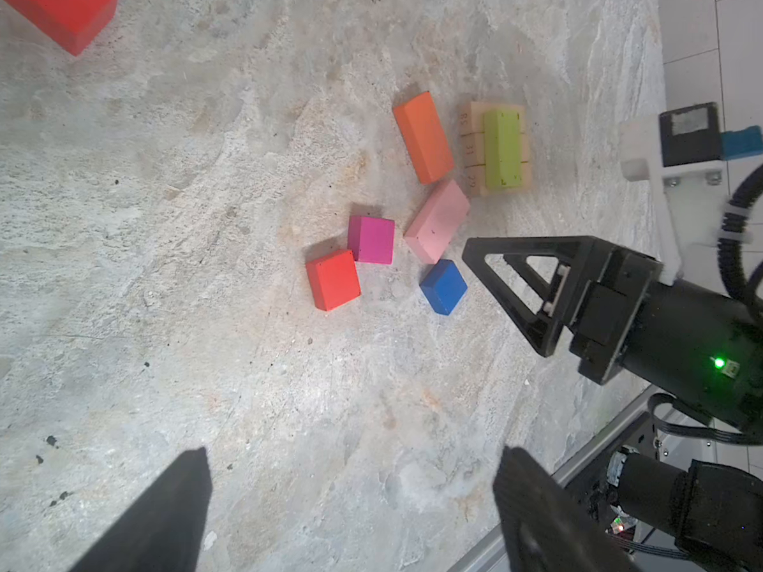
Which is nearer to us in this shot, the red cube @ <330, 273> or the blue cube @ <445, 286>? The red cube
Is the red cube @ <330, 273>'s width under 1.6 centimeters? No
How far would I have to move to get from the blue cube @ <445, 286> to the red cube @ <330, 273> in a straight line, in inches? 4.2 inches
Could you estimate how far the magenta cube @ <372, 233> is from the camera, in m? 0.295 meters
